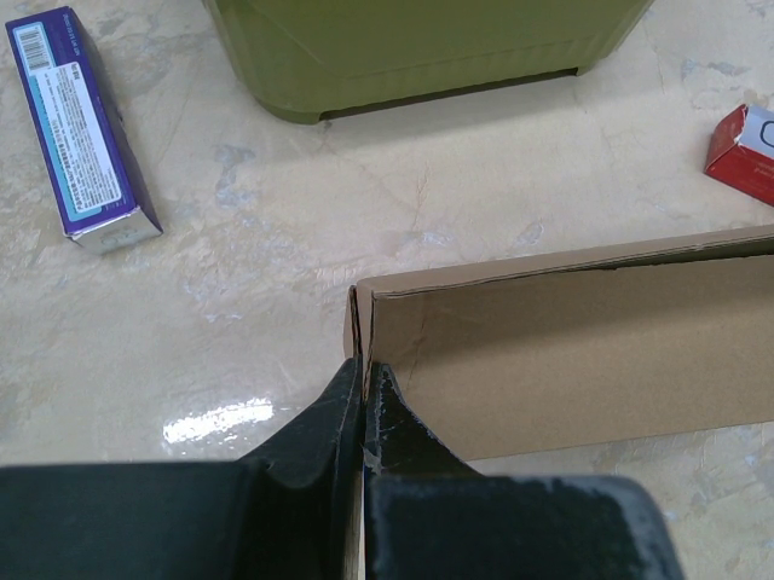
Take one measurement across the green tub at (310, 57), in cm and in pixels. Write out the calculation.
Real size ≈ 29.6 cm
Opposite edges: (231, 62), (595, 62)
Size in the image = 595 - 231 = 364 px
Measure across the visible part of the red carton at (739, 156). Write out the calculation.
Real size ≈ 6.6 cm
Opposite edges: (739, 108), (739, 189)
Size in the image = 189 - 108 = 81 px
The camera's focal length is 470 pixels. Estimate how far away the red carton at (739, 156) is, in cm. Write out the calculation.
Distance from the camera = focal length · real size / size in the image = 470 · 6.6 / 81 = 38.3 cm
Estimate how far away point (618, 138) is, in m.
0.407
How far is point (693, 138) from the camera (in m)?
0.414
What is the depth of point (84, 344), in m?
0.319
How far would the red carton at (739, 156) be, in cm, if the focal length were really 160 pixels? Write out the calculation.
Distance from the camera = focal length · real size / size in the image = 160 · 6.6 / 81 = 13.0 cm
